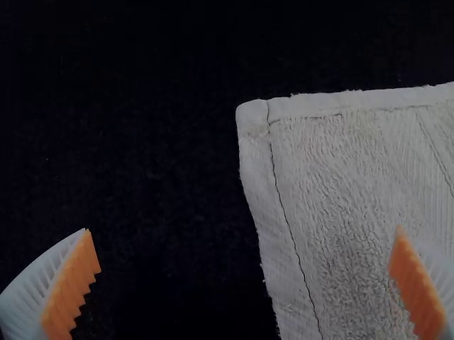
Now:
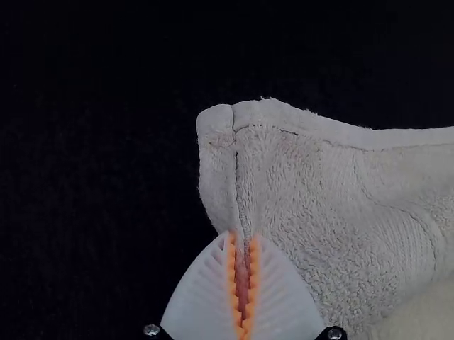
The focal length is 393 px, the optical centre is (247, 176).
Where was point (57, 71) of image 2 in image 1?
[113, 136]
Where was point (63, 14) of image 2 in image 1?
[119, 38]
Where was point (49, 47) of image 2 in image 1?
[98, 93]
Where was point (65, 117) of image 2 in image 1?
[130, 221]
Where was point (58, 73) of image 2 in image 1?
[114, 140]
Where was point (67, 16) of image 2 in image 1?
[124, 42]
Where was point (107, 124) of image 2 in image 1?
[202, 239]
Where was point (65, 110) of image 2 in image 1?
[129, 208]
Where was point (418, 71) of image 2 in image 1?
out of view
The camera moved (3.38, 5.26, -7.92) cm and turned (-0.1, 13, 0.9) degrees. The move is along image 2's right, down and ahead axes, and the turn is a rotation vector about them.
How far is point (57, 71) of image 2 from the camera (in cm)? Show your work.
In image 1: (113, 136)
Lens distortion: too large to triangulate
Estimated depth: about 21.6 cm
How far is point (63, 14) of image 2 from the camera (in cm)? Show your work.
In image 1: (119, 38)
Lens distortion: too large to triangulate
Estimated depth: about 23.5 cm
